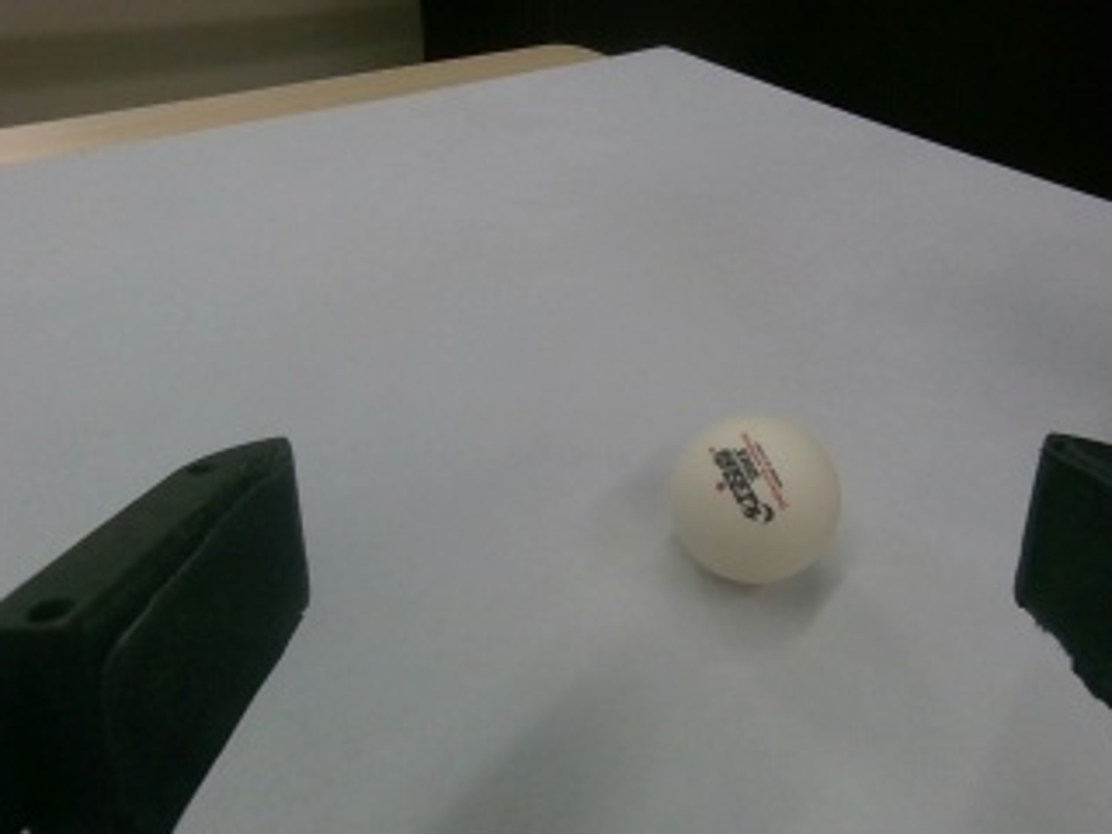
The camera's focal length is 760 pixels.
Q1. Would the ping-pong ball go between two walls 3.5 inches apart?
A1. Yes.

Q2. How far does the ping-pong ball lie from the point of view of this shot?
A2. 6.4 inches.

